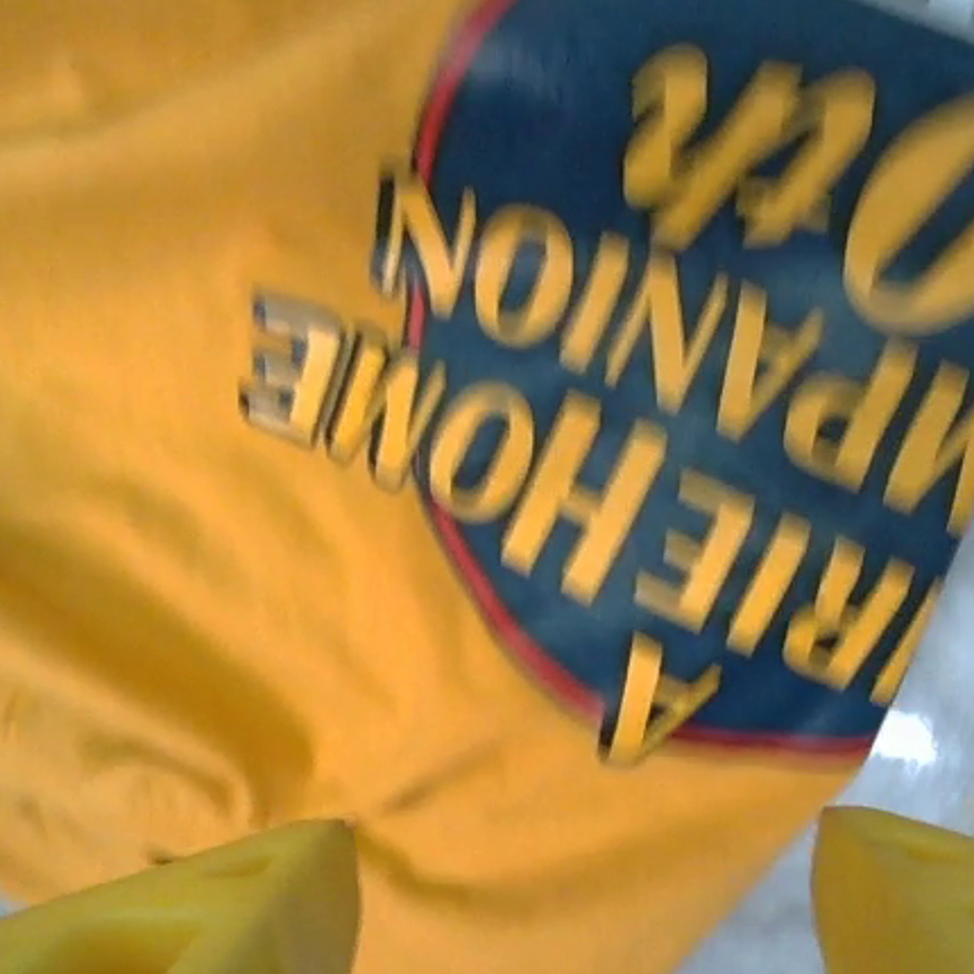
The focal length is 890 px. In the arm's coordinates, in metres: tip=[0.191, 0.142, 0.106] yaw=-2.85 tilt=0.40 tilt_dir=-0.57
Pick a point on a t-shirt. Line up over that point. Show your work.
T-shirt: pixel (429, 413)
Where the gripper would land: (679, 677)
Gap right in the image: about -0.048 m
Gap up in the image: about 0.046 m
Image right, in the arm's axes = (cos(yaw), sin(yaw)) = (cos(-2.85), sin(-2.85)) = (-0.958, -0.287)
Image up, in the arm's axes = (-sin(yaw), cos(yaw)) = (0.287, -0.958)
Move = gap right * image right + gap up * image up = -0.048 * (-0.958, -0.287) + 0.046 * (0.287, -0.958) = (0.059, -0.030) m
Goal = tip + move = (0.191, 0.142) + (0.059, -0.030) = (0.250, 0.112) m
Length of the move = sqrt(0.059^2 + (-0.030)^2) = 0.066 m
Lined up already (within 0.02 m)? 0.066 >= 0.02, so no
